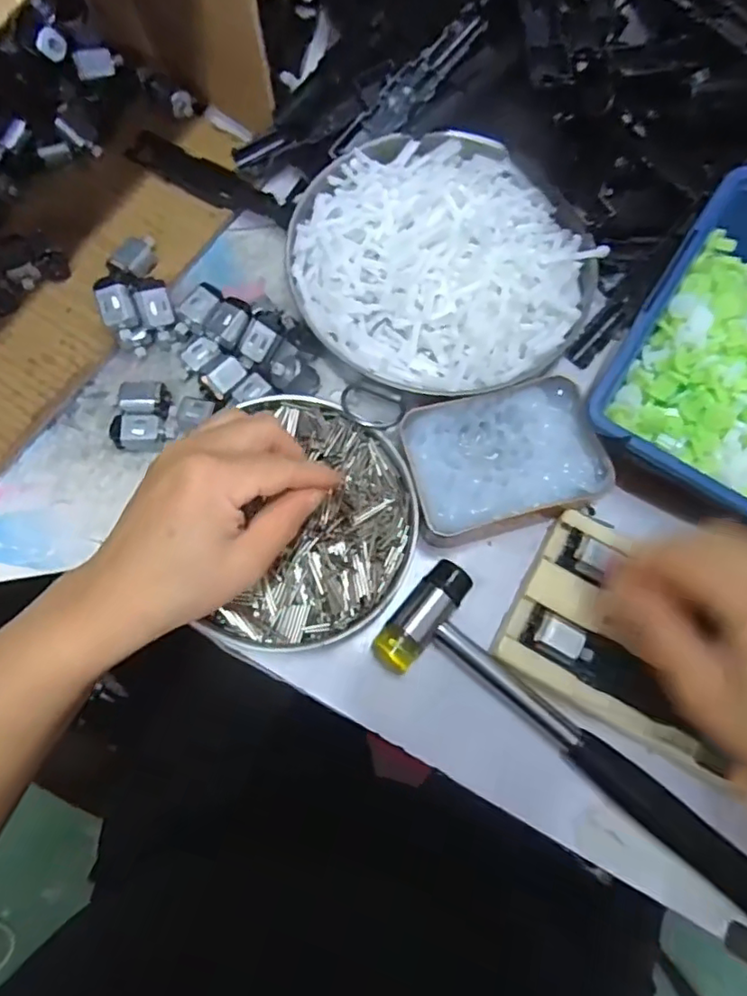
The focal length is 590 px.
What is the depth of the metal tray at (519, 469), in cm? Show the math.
Edge pixels: (412, 479), (593, 429)
True span ≈ 10.5 cm
Span in the image = sqrt((593 - 412)^2 + (479 - 429)^2) = 188 px
Distance = focal length * true span / span in the image = 590 * 10.5 / 188 = 33.0 cm
